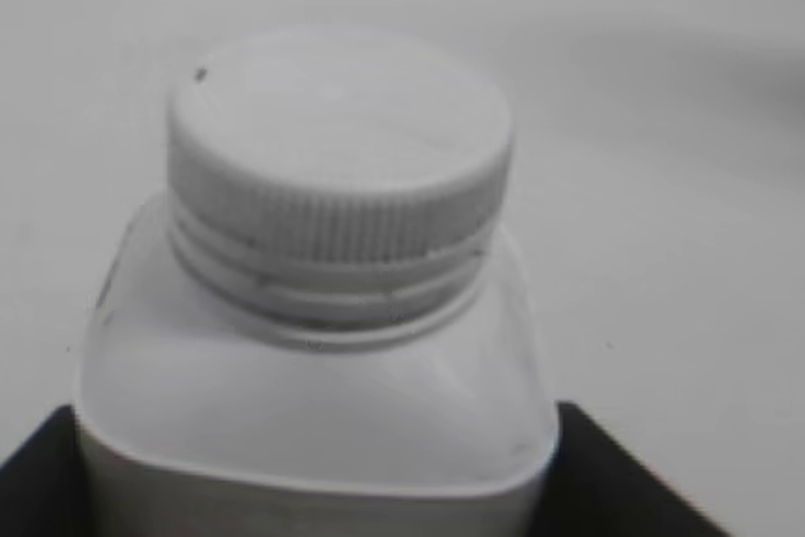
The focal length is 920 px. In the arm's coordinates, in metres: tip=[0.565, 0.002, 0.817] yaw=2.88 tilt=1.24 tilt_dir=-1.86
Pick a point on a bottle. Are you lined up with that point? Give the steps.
Bottle: at (314, 425)
Where the gripper would land if lowered straight down: (315, 476)
Offset right in the picture ~ -0.003 m
Offset up in the picture ~ -0.009 m (as if seen from straight overhead; perspective puts the point's pixel above the landing spot)
Picture right, in the arm's axes = (cos(yaw), sin(yaw)) = (cos(2.88), sin(2.88)) = (-0.966, 0.259)
Picture up, in the arm's axes = (-sin(yaw), cos(yaw)) = (-0.259, -0.966)
Move = offset right * picture right + offset up * picture up = -0.003 * (-0.966, 0.259) + (-0.009) * (-0.259, -0.966) = (0.005, 0.008) m
Target = tip + move = (0.565, 0.002) + (0.005, 0.008) = (0.570, 0.010) m
Distance to move = sqrt(0.005**2 + 0.008**2) = 0.009 m
Lined up (within 0.02 m)? 0.009 < 0.02, so yes
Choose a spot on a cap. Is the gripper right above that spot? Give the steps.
Cap: at (342, 169)
Where the gripper would land if lowered straight down: (315, 476)
Offset right in the picture ~ -0.002 m
Offset up in the picture ~ 0.007 m
Picture right, in the arm's axes = (cos(yaw), sin(yaw)) = (cos(2.88), sin(2.88)) = (-0.966, 0.259)
Picture up, in the arm's axes = (-sin(yaw), cos(yaw)) = (-0.259, -0.966)
Move = offset right * picture right + offset up * picture up = -0.002 * (-0.966, 0.259) + 0.007 * (-0.259, -0.966) = (0.000, -0.007) m
Target = tip + move = (0.565, 0.002) + (0.000, -0.007) = (0.565, -0.005) m
Distance to move = sqrt(0.000**2 + (-0.007)**2) = 0.007 m
Lined up (within 0.02 m)? 0.007 < 0.02, so yes
